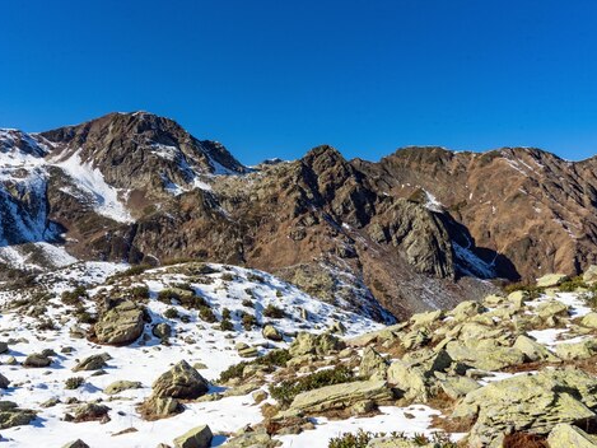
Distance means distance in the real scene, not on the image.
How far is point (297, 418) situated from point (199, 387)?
7190 mm

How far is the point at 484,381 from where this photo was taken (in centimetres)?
1386

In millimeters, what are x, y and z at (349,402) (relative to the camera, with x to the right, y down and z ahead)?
(1517, 5467, 13152)

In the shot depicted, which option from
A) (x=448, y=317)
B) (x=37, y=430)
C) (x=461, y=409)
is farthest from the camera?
(x=448, y=317)

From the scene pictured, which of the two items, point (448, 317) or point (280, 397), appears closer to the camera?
point (280, 397)

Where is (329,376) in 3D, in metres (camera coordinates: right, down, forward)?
(1.13, 5.84, 16.44)

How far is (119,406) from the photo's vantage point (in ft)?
53.6

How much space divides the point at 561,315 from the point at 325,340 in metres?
11.2

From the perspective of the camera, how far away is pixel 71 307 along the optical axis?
3170 centimetres

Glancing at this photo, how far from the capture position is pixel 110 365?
23.2 m

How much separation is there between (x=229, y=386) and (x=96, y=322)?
14.8 m

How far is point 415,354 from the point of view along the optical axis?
52.2 feet

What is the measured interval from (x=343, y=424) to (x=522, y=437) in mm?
4362

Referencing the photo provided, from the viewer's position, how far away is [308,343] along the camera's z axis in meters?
24.0

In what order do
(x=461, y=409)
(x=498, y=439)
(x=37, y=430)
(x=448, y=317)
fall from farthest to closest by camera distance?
(x=448, y=317) > (x=37, y=430) > (x=461, y=409) > (x=498, y=439)

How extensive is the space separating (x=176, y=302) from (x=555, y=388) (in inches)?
1131

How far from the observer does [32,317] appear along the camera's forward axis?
29160 millimetres

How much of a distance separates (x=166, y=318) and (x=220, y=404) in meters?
16.8

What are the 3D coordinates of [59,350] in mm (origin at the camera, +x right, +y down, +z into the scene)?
(-14278, 7580, 24318)

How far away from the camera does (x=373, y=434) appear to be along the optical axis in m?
10.5

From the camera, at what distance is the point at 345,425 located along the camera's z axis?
11593 millimetres

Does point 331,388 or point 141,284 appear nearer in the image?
point 331,388
